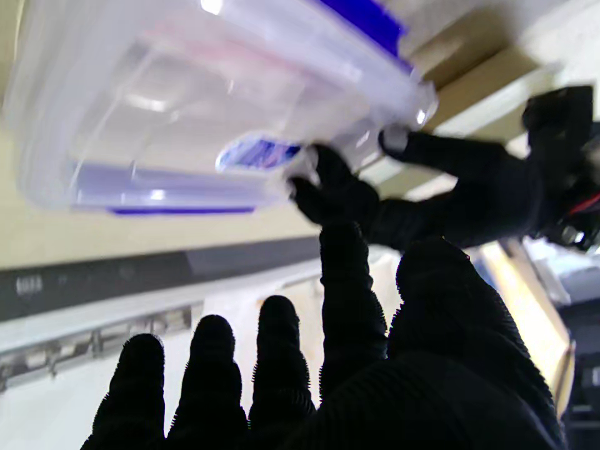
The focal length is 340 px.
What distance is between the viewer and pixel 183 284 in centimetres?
56.7

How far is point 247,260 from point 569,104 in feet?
1.846

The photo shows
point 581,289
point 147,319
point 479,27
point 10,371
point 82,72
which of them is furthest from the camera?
point 581,289

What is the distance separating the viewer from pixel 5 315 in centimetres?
38.2

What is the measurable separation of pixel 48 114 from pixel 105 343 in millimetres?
421

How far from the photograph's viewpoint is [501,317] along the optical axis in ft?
0.234

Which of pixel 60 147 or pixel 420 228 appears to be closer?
pixel 60 147

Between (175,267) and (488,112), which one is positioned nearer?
(488,112)

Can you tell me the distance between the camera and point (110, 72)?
0.108m

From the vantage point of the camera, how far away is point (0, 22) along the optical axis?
0.145m

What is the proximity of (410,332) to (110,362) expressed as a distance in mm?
482

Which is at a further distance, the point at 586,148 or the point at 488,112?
the point at 488,112

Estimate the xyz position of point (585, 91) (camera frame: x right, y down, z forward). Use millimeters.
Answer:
(190, -89, 228)

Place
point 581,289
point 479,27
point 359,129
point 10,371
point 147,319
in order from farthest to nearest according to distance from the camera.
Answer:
point 581,289, point 147,319, point 10,371, point 479,27, point 359,129

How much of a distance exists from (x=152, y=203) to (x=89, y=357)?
0.347m

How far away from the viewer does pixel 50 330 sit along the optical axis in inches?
15.96

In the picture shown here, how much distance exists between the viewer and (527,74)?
281 millimetres

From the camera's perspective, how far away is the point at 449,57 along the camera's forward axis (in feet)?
0.950

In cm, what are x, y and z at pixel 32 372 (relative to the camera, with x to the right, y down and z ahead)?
(-30.2, 16.7, 37.6)

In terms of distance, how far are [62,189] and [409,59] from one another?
0.258 m

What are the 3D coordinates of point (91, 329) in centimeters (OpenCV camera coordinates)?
(-27.2, 13.6, 43.8)

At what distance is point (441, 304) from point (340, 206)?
0.139 metres

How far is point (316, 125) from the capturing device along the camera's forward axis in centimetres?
18.2
